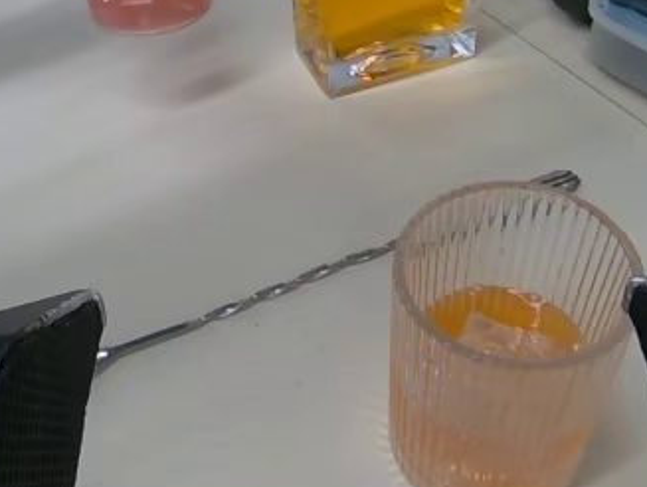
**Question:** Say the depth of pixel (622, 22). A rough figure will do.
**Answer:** 40 cm.

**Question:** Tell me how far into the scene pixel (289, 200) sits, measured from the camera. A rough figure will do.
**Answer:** Somewhere near 37 cm.

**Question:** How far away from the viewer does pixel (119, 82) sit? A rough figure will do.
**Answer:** 43 cm, roughly.

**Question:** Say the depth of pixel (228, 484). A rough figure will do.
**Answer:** Maybe 27 cm.

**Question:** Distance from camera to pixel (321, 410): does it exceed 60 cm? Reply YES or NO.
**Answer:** NO

